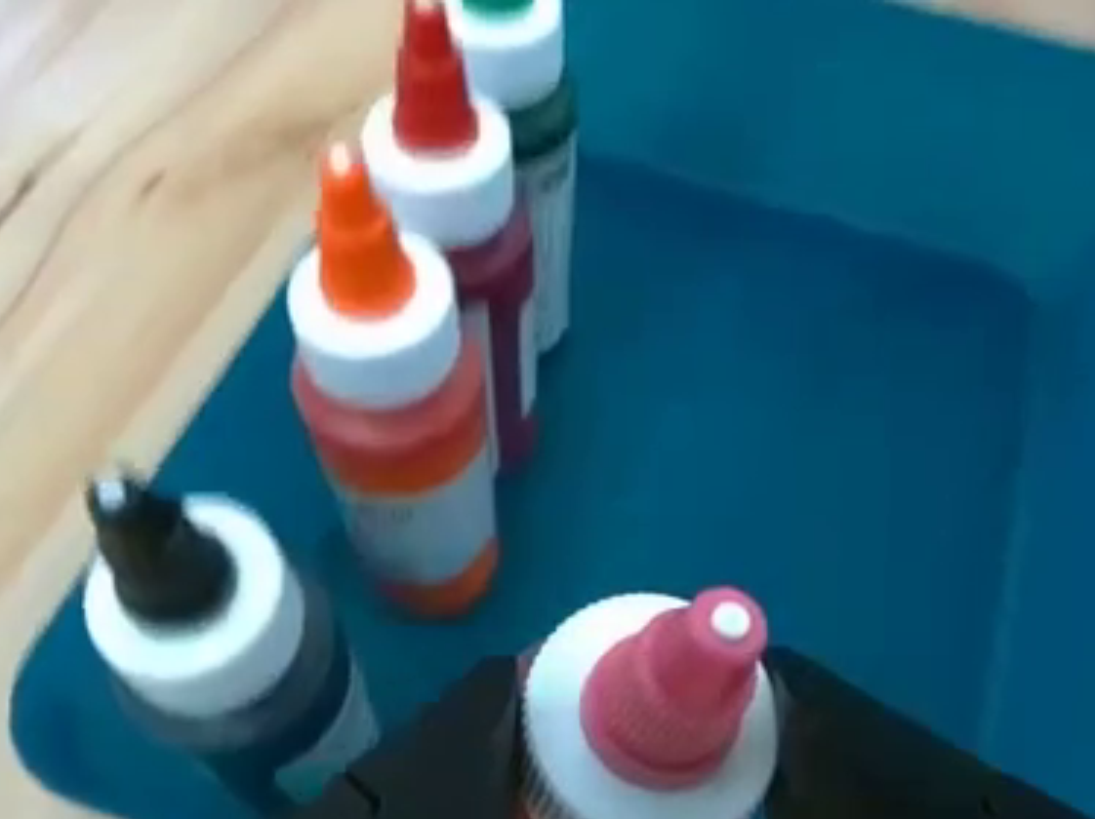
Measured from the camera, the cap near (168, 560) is 11.7 centimeters away.
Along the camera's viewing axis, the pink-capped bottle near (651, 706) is 8.5 centimeters out.
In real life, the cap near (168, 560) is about 2.2 centimeters long.
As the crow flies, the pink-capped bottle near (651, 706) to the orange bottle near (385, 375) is 8.7 centimeters.
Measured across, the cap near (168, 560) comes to 1.2 centimeters.
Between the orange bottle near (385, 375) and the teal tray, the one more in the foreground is the orange bottle.
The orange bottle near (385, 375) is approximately 3.3 centimeters in width.
